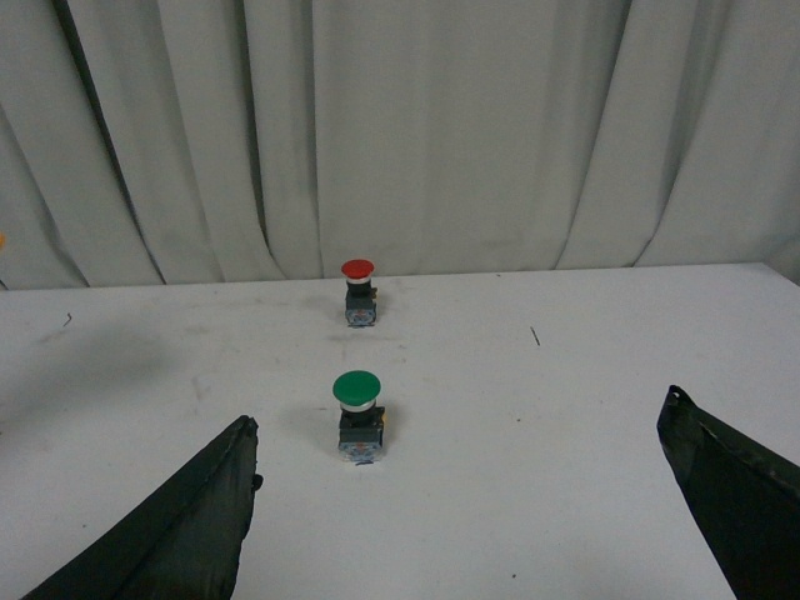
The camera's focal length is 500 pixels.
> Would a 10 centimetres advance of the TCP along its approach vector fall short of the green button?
yes
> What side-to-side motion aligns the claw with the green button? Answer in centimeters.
It comes to 4.4 centimetres to the left.
